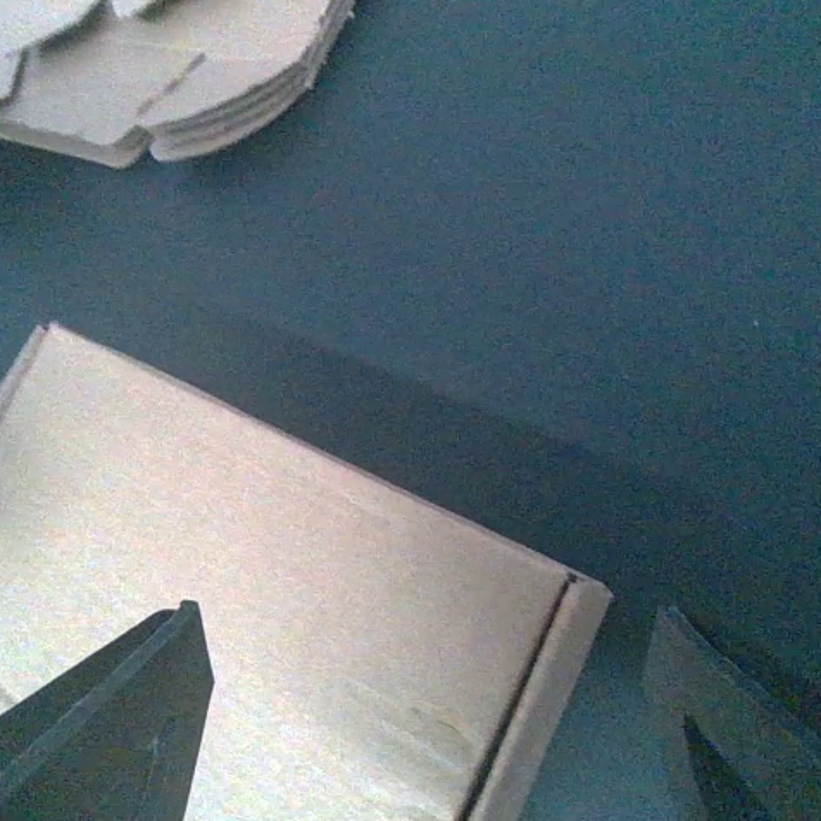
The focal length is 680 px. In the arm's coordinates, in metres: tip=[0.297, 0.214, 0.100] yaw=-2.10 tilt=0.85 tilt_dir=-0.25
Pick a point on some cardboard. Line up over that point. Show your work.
Cardboard: pixel (399, 649)
Where the gripper would land: (492, 648)
Error right in the picture ≈ -0.020 m
Error up in the picture ≈ 0.000 m
Picture right, in the arm's axes = (cos(yaw), sin(yaw)) = (cos(-2.10), sin(-2.10)) = (-0.505, -0.863)
Picture up, in the arm's axes = (-sin(yaw), cos(yaw)) = (0.863, -0.505)
Move = error right × picture right + error up × picture up = -0.020 × (-0.505, -0.863) + 0.000 × (0.863, -0.505) = (0.010, 0.017) m
New position = tip + move = (0.297, 0.214) + (0.010, 0.017) = (0.307, 0.231) m
Distance to move = √(0.010² + 0.017²) = 0.01972 m
Lined up before moving (within 0.02 m)? 0.01972 < 0.02, so yes
